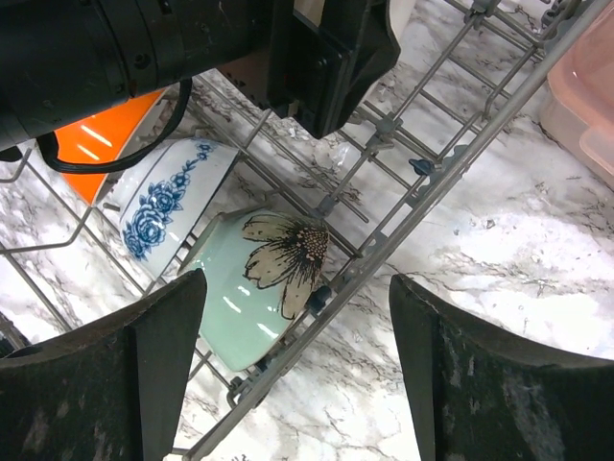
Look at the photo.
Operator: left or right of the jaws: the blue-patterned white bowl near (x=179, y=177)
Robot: left
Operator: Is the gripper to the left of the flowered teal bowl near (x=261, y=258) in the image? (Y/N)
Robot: N
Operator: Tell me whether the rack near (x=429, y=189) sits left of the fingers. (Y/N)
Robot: N
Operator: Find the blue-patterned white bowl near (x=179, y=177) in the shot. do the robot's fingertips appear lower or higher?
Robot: lower
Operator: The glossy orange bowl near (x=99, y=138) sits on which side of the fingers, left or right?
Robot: left
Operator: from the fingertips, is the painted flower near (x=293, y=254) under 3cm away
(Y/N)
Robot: N
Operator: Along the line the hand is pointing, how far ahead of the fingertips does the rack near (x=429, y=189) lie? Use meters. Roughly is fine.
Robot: 0.03
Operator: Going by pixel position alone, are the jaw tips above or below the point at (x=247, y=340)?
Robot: above
